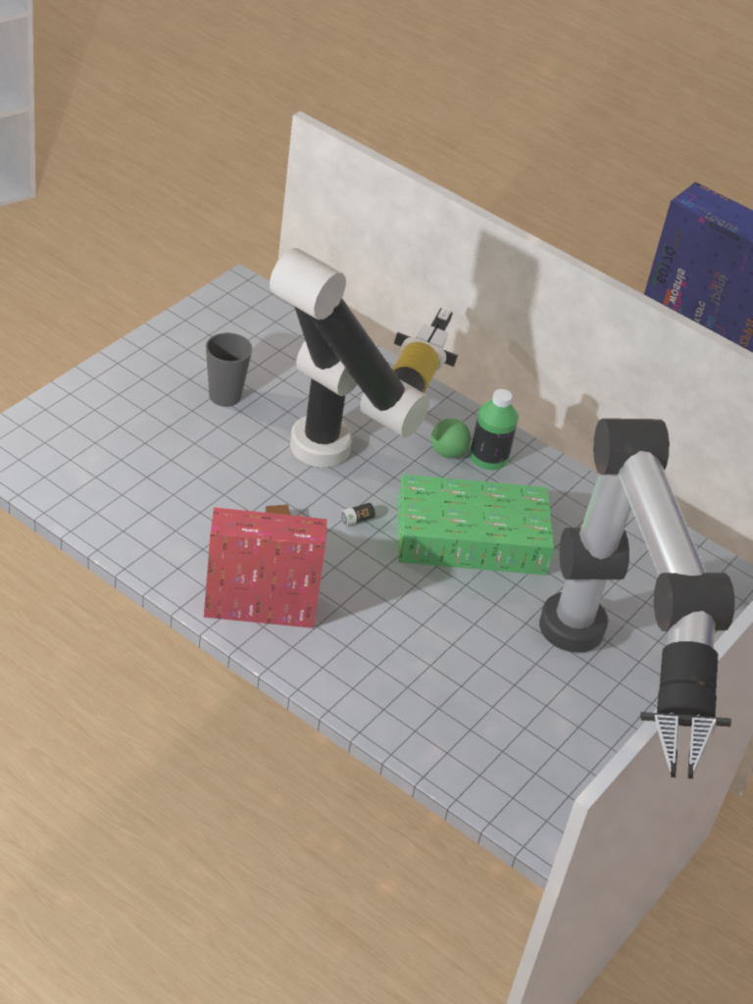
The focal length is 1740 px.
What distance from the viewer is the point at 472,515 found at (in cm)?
272.3

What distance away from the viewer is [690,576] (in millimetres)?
2257

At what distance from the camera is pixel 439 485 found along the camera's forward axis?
2.763 m

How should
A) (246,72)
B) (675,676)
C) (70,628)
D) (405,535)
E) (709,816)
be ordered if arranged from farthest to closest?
1. (246,72)
2. (70,628)
3. (709,816)
4. (405,535)
5. (675,676)

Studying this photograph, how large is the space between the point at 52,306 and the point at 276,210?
0.708 metres

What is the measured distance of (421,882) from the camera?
10.136ft

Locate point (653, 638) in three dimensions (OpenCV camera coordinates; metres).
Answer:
(0.425, 0.210, 2.667)

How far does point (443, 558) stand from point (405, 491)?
0.408 ft

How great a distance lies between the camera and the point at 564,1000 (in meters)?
2.835

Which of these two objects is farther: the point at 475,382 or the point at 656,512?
the point at 475,382

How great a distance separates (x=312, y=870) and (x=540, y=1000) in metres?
0.579

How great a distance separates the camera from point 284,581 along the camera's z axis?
2.528m

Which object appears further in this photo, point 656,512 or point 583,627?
point 583,627

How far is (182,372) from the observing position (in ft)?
9.780

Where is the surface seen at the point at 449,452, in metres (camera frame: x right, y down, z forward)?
(0.121, -0.082, 2.870)

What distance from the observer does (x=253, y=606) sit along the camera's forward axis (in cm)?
256.6

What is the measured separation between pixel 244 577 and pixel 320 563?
0.377ft

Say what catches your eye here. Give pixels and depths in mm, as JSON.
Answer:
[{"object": "ball", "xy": [450, 437], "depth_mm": 2859}]
